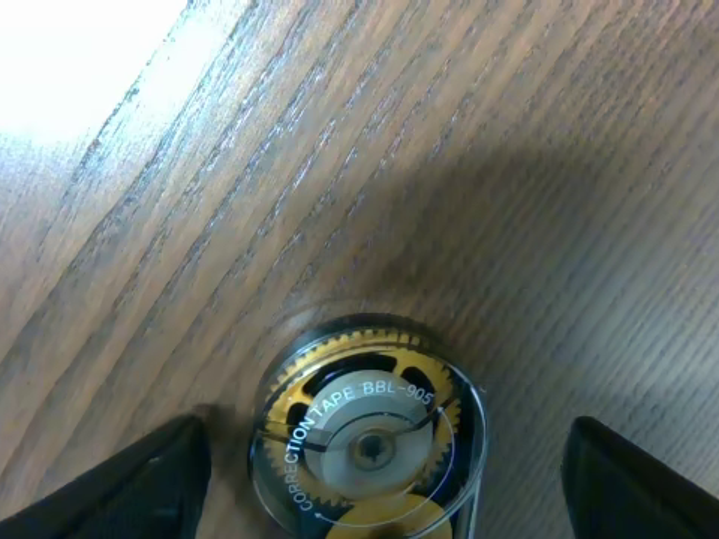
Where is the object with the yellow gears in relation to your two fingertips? Between them.
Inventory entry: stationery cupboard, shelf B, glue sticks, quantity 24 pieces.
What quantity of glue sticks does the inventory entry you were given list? The entry lists 24 pieces.
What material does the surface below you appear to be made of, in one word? Wood
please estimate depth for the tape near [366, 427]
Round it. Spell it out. Ten centimetres
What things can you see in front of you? I can see a correction tape dispenser with yellow gears, a wood-grain surface and two dark gripper fingertips.
